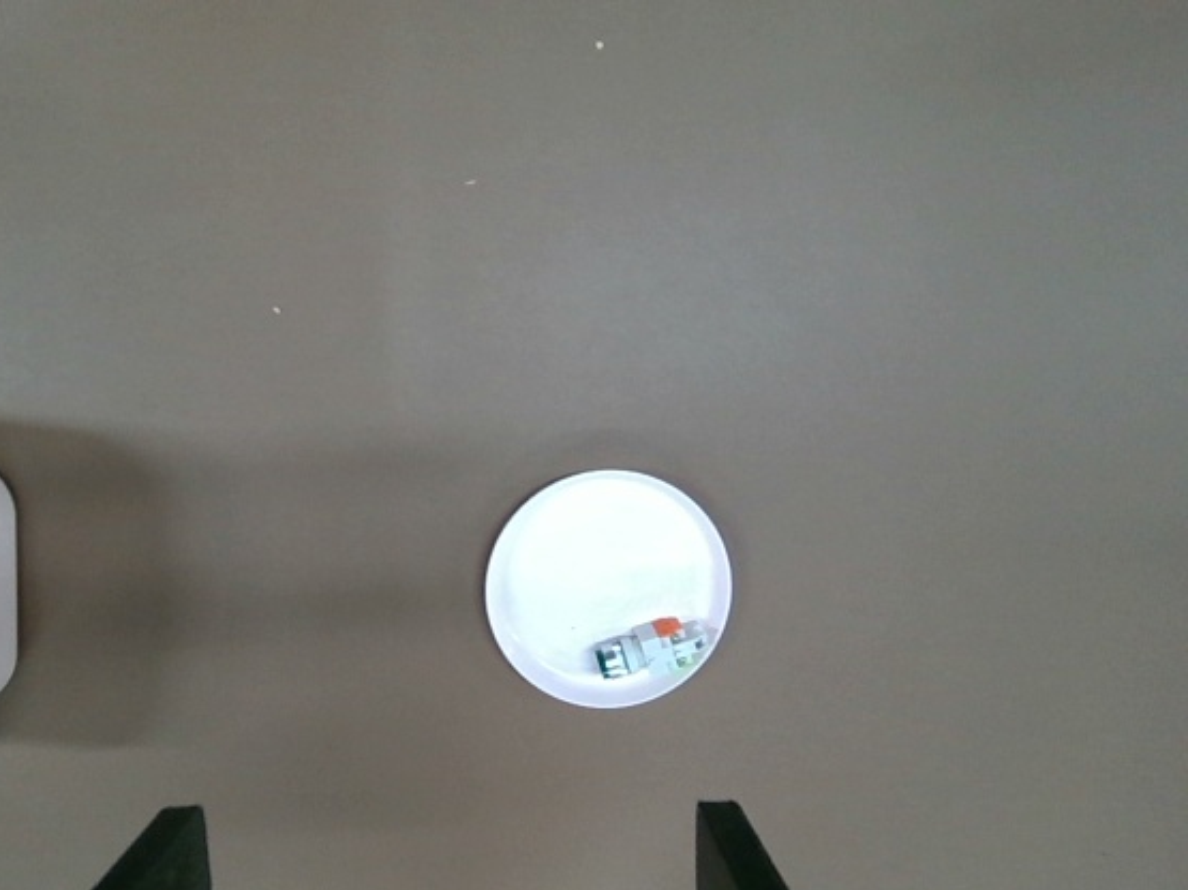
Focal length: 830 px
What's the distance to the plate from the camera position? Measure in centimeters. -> 63.2
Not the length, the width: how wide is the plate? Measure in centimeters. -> 18.5
